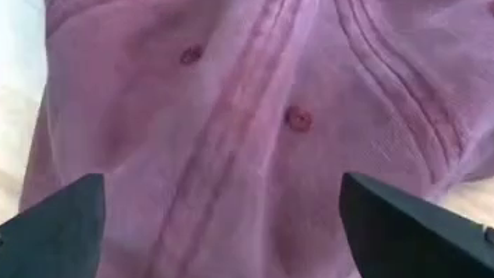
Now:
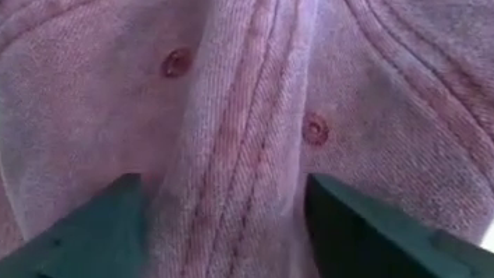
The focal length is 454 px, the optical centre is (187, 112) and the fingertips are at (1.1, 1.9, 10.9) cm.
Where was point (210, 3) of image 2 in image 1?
[224, 9]
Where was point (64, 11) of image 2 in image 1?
[111, 1]
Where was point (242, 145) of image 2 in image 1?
[233, 114]
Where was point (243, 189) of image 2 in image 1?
[230, 146]
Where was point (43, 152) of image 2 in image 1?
[79, 106]
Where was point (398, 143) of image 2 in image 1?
[364, 131]
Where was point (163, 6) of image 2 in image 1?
[189, 12]
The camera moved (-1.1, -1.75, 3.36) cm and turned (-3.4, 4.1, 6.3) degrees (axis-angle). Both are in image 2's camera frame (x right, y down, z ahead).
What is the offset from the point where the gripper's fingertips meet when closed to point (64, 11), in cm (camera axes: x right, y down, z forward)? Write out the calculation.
Match in image 1: (111, 1)
Lens distortion: small
Without the rotation = (111, 1) rotated by (3.4, -4.1, -6.3) degrees = (62, -19)
Parallax in y = -19 - 11 = -30 px
Pixels from centre = -19 - 112 = -131 px
Depth = (focal length · move down - pixels from centre · move ahead) / parallax = (454 · (-1.75) - (-131) · 3.36) / (-30) = (-794.5 - (-440.16)) / (-30) = -354.34 / (-30) = 11.8 cm
Right of the camera = (x - centre x) · depth / focal length = (64 - 187) · 11.8 / 454 = -3.2 cm
Down from the camera = (y - centre y) · depth / focal length = (11 - 112) · 11.8 / 454 = -2.6 cm
From the fingertips = (right, down, depth) - fingertips = (-3.2, -2.6, 11.8) - (1.1, 1.9, 10.9) = (-4.3, -4.5, 0.9) cm
Is that point where the fingertips would close? no
